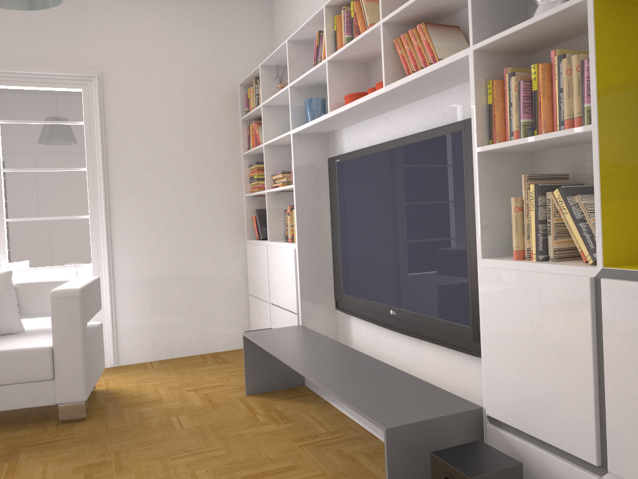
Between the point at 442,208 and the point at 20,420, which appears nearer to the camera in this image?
the point at 442,208

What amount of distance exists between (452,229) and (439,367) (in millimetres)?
782

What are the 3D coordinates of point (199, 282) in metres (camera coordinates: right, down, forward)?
(-1.09, 0.50, 5.04)

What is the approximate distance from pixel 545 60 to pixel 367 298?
1788mm

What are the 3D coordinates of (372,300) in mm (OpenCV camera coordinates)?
(330, 443, 3383)

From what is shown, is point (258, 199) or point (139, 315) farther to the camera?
point (258, 199)

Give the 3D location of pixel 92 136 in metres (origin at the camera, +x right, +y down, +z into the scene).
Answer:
(-1.92, -0.78, 4.68)

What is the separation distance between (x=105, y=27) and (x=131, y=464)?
3596mm

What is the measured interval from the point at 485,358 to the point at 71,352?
8.32ft

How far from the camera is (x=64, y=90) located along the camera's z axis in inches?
183

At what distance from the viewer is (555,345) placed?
1784 mm

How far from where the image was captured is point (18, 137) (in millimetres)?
4513

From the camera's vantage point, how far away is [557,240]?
6.17 feet

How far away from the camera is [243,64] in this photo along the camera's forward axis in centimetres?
520

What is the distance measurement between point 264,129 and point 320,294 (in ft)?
4.85

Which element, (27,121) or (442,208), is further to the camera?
(27,121)

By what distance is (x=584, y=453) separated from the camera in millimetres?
1698

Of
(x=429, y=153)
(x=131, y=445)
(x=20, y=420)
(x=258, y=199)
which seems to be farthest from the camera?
(x=258, y=199)

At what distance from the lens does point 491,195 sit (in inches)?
84.3

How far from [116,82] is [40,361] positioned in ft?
8.18

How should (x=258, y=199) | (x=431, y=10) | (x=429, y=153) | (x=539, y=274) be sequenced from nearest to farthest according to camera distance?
(x=539, y=274) → (x=431, y=10) → (x=429, y=153) → (x=258, y=199)

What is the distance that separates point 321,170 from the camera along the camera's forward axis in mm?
4037

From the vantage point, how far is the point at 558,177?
2021mm
